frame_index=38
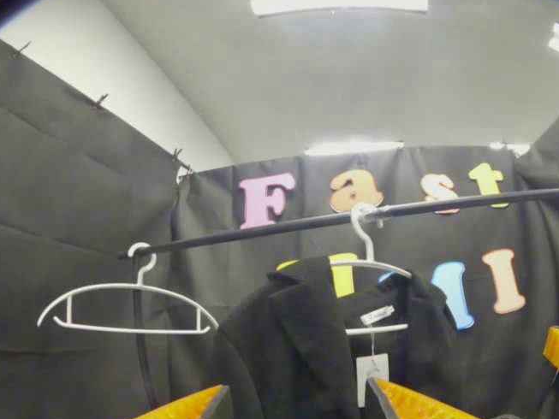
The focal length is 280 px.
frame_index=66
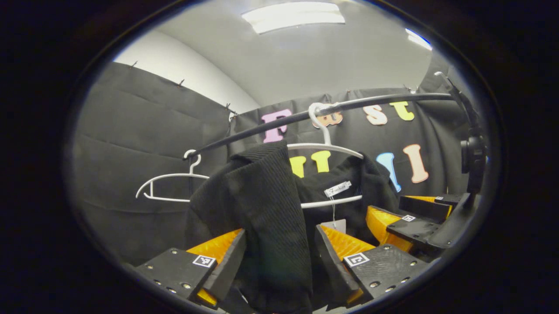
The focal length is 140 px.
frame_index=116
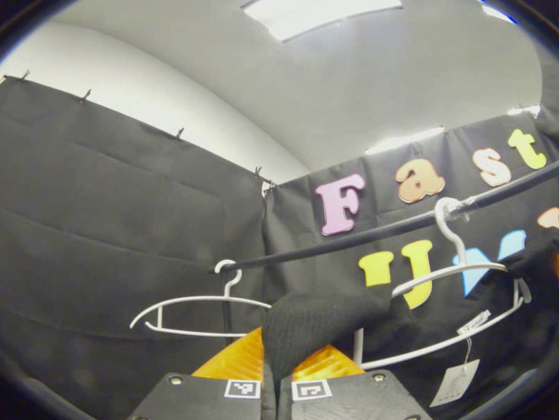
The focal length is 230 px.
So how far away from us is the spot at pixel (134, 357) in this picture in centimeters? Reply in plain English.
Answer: 48.5 cm or so.
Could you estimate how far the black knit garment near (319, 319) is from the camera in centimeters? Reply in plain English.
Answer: Close to 10.8 cm.
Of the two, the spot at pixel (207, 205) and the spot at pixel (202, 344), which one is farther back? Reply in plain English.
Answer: The spot at pixel (207, 205) is more distant.
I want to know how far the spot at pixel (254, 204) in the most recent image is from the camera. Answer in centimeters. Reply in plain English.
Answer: The camera is 141.1 cm from the spot at pixel (254, 204) in the most recent image.
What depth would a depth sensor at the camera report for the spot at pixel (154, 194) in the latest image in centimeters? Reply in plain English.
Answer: 86.9 cm, roughly.
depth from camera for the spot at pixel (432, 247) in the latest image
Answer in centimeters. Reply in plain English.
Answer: That's 73.1 cm.
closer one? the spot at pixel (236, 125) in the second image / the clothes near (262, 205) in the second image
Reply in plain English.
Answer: The clothes near (262, 205) in the second image is closer to the camera.
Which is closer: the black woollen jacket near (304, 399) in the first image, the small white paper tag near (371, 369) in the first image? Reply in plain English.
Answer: The black woollen jacket is nearer.
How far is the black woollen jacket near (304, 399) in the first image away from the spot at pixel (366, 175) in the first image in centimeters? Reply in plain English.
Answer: They're about 116.9 cm apart.
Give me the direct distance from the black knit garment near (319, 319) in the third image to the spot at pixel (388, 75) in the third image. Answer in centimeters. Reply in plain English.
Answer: Roughly 255.7 cm.
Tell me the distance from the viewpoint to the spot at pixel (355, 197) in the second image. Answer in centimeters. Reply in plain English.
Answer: Around 21.6 cm.
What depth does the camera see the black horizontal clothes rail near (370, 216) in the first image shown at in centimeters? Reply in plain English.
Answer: It's roughly 38.0 cm from the lens.
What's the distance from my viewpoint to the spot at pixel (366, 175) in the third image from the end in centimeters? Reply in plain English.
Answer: About 123.9 cm from the camera.
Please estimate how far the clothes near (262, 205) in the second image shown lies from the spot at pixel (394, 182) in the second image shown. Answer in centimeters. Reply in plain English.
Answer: Straight line: 80.2 cm.
